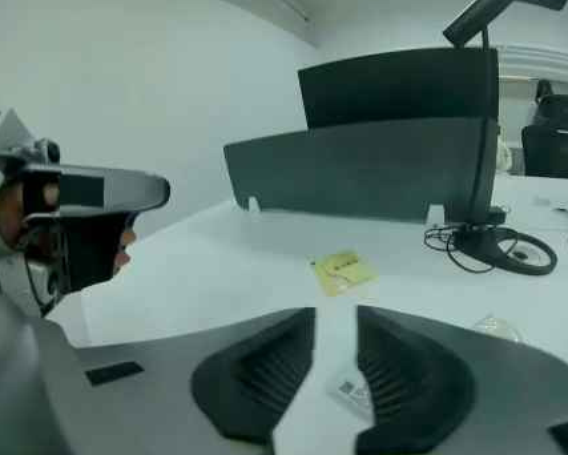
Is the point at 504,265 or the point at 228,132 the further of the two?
the point at 228,132

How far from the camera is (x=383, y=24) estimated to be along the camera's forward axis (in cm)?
188.6

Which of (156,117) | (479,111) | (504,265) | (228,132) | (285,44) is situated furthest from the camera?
(285,44)

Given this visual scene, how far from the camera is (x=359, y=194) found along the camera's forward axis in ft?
1.57

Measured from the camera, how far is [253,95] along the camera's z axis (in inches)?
73.88

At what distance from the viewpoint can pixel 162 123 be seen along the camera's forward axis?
128.3 centimetres

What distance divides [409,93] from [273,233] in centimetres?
55.3

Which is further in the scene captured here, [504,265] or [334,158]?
[334,158]

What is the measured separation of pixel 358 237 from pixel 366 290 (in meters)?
0.17

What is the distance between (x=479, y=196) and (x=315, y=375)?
1.500 feet

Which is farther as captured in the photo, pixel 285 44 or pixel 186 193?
pixel 285 44

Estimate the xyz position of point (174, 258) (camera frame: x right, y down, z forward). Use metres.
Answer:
(-0.294, 0.085, 0.534)

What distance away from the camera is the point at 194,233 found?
67.6 cm

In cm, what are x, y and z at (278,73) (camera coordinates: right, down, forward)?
(-15.4, -188.4, 211.8)

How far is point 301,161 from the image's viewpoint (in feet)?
1.76

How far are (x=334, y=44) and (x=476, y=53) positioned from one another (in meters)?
3.46

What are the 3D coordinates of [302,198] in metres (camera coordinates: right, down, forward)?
(0.054, -0.085, 0.595)

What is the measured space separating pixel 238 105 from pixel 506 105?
362.3 cm

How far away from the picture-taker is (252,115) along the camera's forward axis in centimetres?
189.9

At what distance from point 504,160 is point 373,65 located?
855 mm

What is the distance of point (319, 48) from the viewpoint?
2694 mm

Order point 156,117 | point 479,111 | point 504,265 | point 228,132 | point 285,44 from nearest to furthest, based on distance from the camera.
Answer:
point 504,265, point 479,111, point 156,117, point 228,132, point 285,44

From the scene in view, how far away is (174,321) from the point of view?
1.064ft
